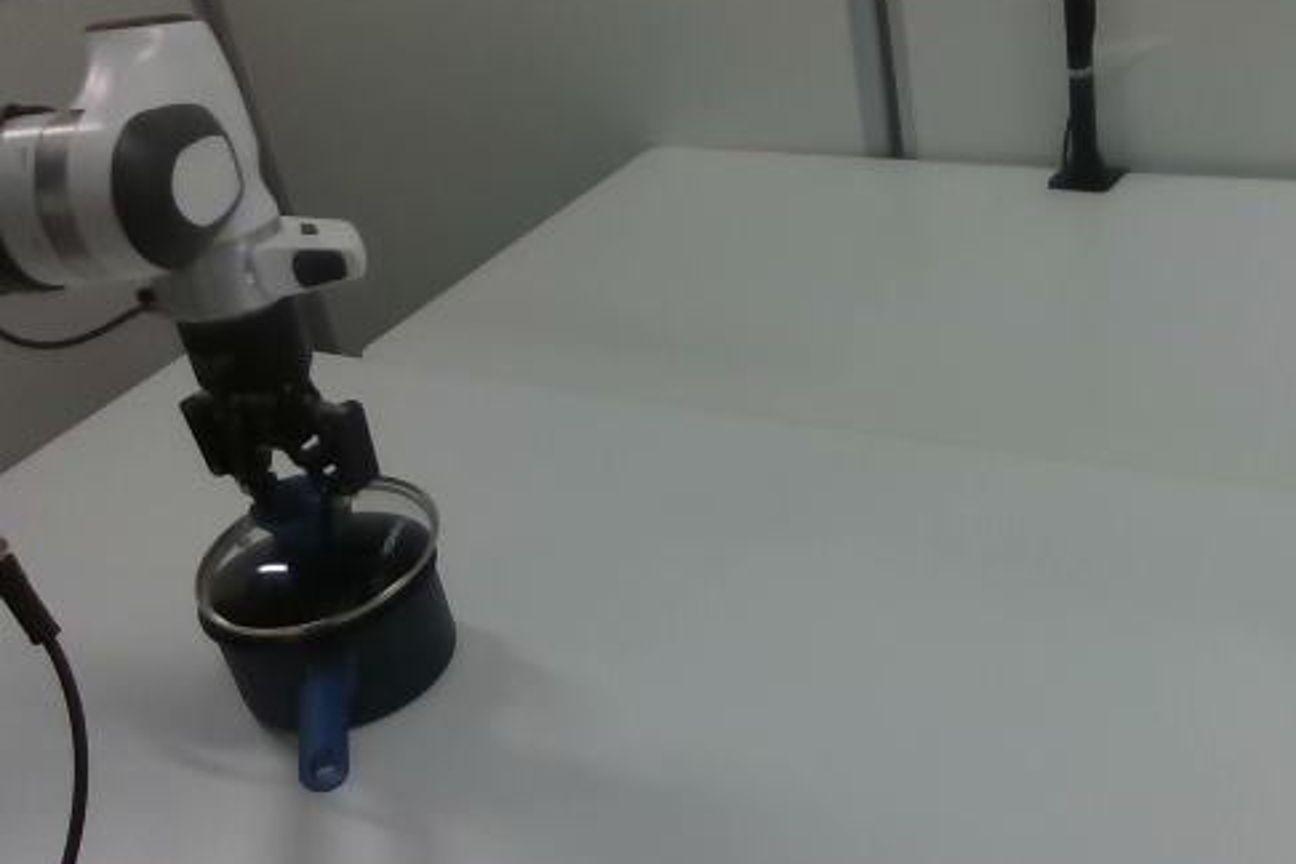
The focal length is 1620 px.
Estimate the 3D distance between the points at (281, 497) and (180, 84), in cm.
31.8
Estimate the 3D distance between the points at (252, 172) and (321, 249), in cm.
6.1
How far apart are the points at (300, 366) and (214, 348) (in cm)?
5.5
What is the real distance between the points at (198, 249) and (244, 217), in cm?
8.0
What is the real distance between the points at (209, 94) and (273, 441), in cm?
24.0
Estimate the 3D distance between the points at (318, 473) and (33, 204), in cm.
26.6
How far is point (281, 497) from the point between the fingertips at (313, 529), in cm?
3.5
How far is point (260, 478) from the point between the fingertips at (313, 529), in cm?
5.0
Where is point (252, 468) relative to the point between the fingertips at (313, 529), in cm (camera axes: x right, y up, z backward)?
-3.4, 4.3, 2.6
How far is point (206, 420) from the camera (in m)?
1.11
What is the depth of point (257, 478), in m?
1.13
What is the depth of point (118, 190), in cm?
88.0
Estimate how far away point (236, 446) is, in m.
1.10
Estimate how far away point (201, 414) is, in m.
1.11
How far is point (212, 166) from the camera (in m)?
0.93
